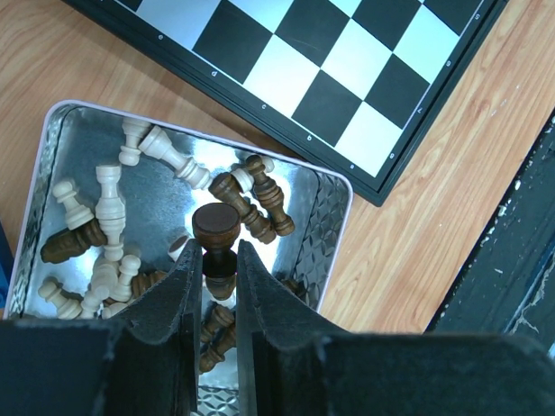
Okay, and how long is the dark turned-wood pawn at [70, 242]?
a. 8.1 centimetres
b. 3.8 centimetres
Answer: b. 3.8 centimetres
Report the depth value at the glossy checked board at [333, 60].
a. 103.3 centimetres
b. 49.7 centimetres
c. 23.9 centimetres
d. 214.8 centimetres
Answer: c. 23.9 centimetres
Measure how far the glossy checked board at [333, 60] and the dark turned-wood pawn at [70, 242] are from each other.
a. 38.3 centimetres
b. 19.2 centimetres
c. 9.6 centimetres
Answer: b. 19.2 centimetres
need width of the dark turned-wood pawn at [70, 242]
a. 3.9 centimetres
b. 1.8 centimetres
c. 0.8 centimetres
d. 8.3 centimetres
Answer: b. 1.8 centimetres
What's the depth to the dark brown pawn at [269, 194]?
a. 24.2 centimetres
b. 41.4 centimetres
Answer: a. 24.2 centimetres
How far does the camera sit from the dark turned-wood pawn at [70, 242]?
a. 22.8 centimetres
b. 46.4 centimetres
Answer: a. 22.8 centimetres
